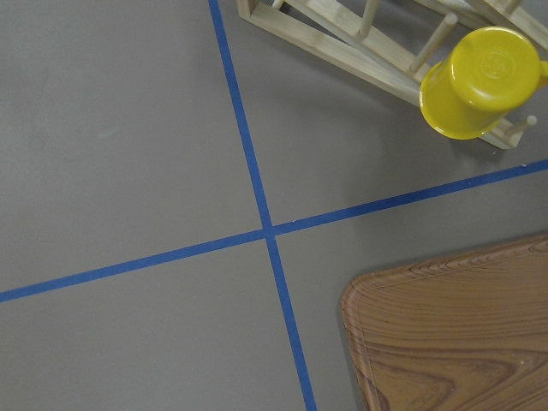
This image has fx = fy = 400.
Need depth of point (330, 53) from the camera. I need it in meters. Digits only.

0.40

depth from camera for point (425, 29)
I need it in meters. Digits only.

0.41

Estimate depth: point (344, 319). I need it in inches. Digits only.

15

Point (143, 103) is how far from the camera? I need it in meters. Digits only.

0.42

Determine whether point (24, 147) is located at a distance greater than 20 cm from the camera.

Yep

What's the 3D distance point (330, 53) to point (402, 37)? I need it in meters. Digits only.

0.08

